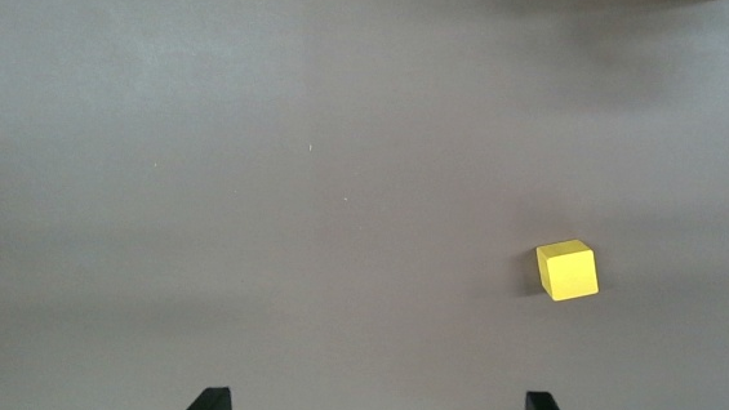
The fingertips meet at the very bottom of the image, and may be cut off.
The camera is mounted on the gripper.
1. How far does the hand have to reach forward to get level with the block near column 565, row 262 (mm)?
~360 mm
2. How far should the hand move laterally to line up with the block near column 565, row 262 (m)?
Right by 0.172 m
